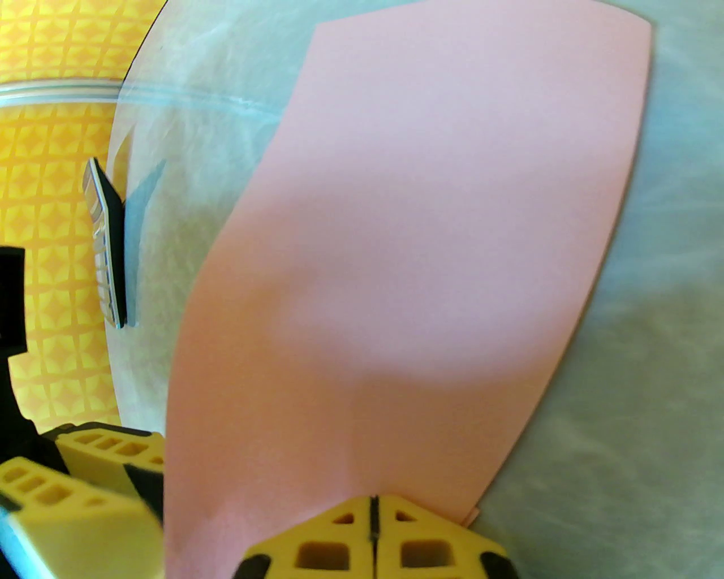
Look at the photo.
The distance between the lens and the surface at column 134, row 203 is 27.1 cm.
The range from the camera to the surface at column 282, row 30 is 10.6 cm.
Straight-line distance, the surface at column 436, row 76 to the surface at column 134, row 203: 30.2 cm.
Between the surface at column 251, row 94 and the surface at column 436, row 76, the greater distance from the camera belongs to the surface at column 251, row 94.
